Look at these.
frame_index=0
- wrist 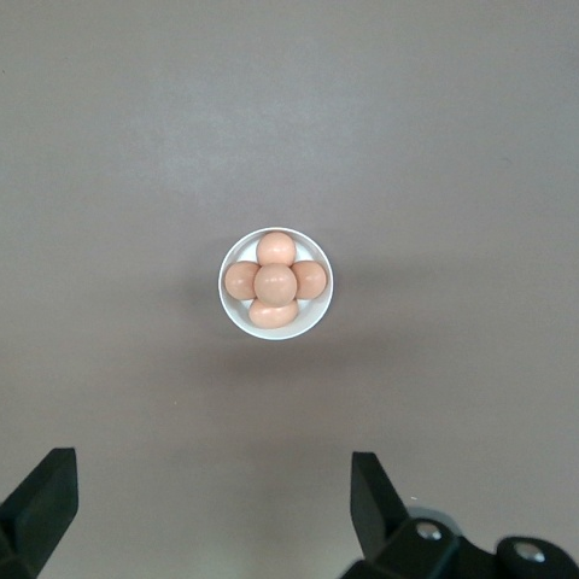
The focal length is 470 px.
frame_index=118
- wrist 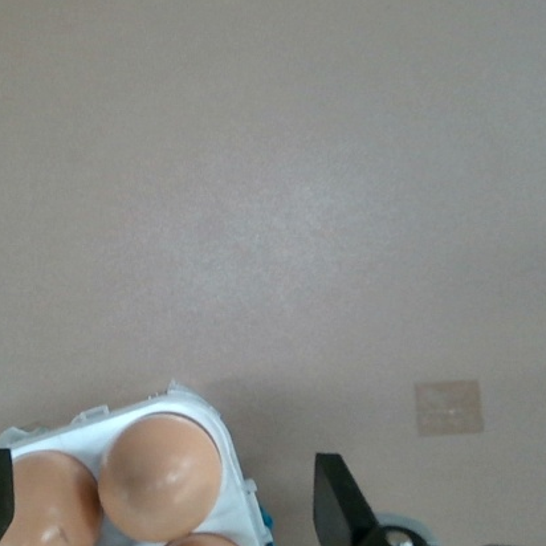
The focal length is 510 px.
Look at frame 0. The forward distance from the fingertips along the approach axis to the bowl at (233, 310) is 345 millimeters.
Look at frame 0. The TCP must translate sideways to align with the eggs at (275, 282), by 41 millimeters right.
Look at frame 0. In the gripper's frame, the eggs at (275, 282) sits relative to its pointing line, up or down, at 32 millimeters up.
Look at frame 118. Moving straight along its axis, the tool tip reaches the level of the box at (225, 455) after 32 millimeters.
